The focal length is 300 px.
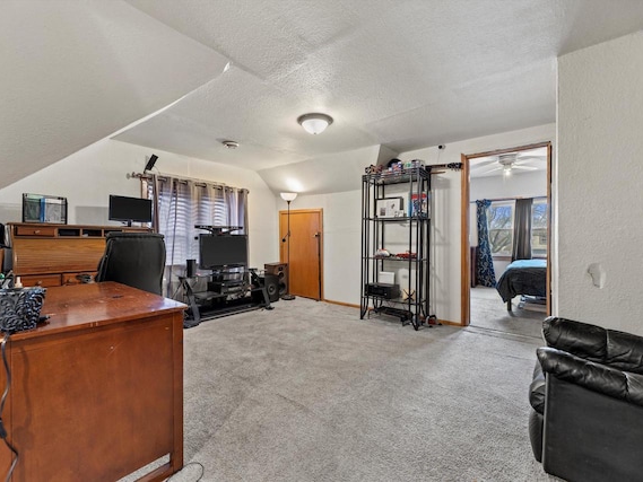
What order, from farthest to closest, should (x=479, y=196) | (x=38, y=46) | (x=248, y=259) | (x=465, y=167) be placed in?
1. (x=479, y=196)
2. (x=248, y=259)
3. (x=465, y=167)
4. (x=38, y=46)

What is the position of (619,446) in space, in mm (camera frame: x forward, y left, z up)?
(1347, -1305, -902)

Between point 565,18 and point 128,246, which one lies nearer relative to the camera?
point 565,18

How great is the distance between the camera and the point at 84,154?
375cm

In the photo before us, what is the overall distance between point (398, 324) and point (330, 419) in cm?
253

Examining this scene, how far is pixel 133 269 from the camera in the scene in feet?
8.31

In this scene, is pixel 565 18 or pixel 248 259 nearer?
pixel 565 18

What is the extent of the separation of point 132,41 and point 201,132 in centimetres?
207

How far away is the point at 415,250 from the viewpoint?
15.2ft

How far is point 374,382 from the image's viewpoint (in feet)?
8.36

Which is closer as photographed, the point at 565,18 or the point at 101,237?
the point at 565,18

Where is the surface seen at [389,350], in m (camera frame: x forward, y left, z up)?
(3.28, -0.73, -1.19)

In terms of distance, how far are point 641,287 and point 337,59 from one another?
2576 millimetres

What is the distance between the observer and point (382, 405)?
7.20ft

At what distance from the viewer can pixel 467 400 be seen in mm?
2297

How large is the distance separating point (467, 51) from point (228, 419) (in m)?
3.05

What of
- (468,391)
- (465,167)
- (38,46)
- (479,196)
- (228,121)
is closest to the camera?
(38,46)

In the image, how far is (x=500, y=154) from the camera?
403 centimetres

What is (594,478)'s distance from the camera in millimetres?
1405

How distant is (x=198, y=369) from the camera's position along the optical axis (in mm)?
2758

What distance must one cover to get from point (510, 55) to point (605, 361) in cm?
213

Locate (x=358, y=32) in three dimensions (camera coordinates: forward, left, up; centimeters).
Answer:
(193, -24, 134)

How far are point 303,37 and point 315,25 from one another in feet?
0.48
